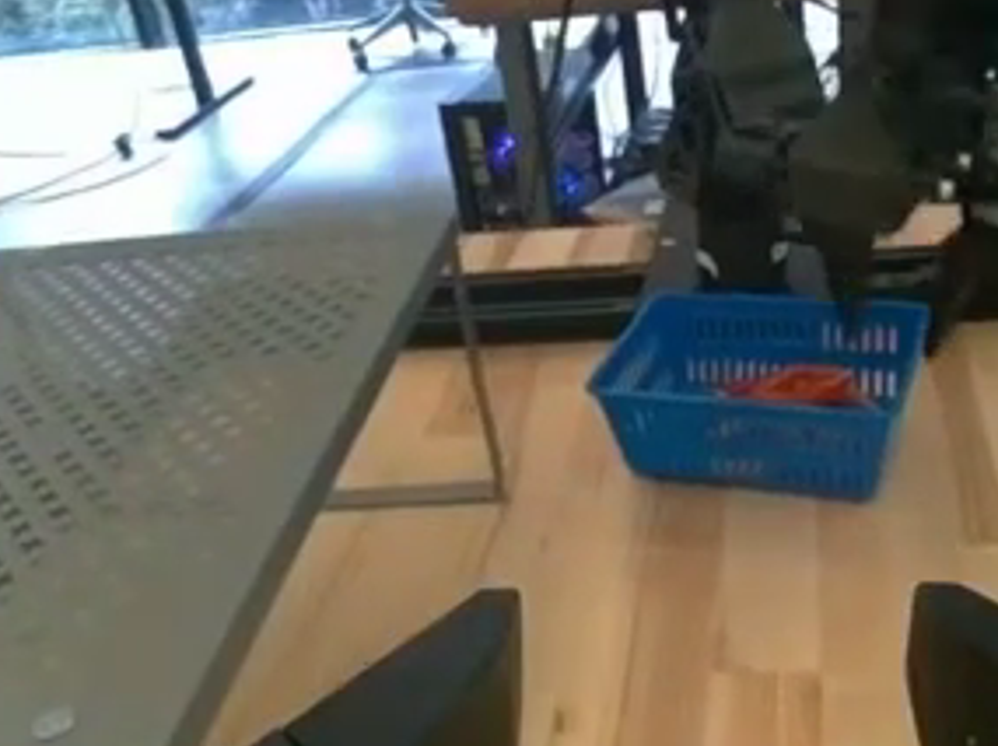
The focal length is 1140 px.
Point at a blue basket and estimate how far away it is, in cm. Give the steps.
Position in the image: (702, 341)
Edges: (598, 373), (905, 403)
Span in the image = √((905 - 598)² + (403 - 373)²) = 308 px
Real span ≈ 16.2 cm
Distance = focal length · real span / span in the image = 1140 · 16.2 / 308 = 60.0 cm
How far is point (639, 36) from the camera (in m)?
3.030
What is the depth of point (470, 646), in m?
0.089
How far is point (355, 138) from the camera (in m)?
3.844
